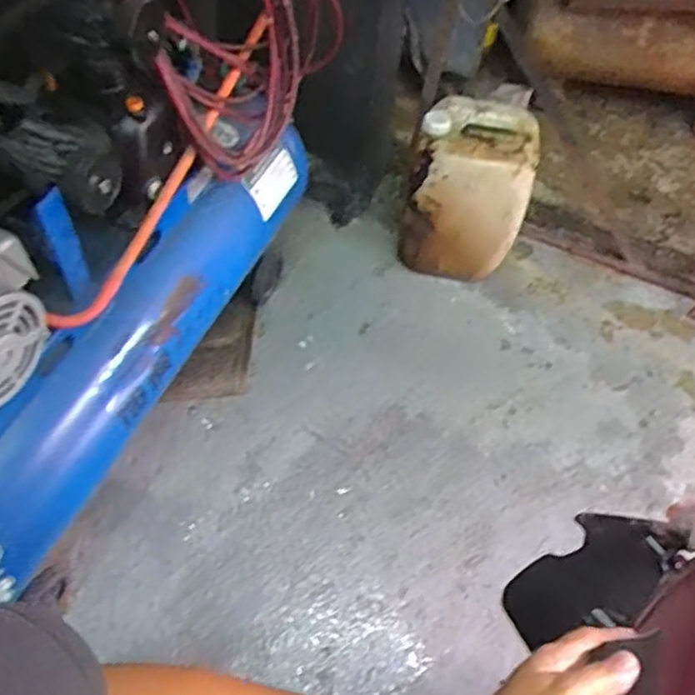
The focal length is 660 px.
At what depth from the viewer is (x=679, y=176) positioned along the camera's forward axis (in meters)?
2.391

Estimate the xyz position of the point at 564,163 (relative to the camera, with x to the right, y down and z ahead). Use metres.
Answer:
(0.769, -0.651, 2.349)

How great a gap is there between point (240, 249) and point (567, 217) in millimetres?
1237

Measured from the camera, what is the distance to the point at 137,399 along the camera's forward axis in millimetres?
1384

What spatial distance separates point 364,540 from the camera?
5.068ft

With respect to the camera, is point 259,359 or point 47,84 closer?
point 47,84

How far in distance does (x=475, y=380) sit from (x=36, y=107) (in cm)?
124.1

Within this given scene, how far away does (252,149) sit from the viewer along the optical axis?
1.457 m

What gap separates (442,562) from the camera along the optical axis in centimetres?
151.0

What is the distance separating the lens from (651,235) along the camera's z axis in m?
2.245

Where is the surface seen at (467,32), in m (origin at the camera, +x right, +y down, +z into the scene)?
(0.374, -0.986, 2.072)

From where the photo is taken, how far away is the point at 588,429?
1.773m

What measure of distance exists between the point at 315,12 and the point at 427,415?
1004mm

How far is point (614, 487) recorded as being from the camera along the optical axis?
167.6cm

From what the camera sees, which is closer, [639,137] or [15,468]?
[15,468]

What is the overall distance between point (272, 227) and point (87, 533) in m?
0.862

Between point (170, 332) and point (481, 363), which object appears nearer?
point (170, 332)

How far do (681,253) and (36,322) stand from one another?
1.965 m

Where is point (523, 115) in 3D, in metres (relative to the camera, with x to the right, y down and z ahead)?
(0.462, -0.608, 1.737)

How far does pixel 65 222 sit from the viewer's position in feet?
3.486

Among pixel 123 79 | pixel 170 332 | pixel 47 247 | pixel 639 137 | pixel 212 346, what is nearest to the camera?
pixel 47 247

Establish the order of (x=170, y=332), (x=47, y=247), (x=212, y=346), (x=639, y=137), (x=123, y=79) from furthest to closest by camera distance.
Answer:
1. (x=639, y=137)
2. (x=212, y=346)
3. (x=170, y=332)
4. (x=123, y=79)
5. (x=47, y=247)

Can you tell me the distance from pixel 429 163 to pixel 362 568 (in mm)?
1000
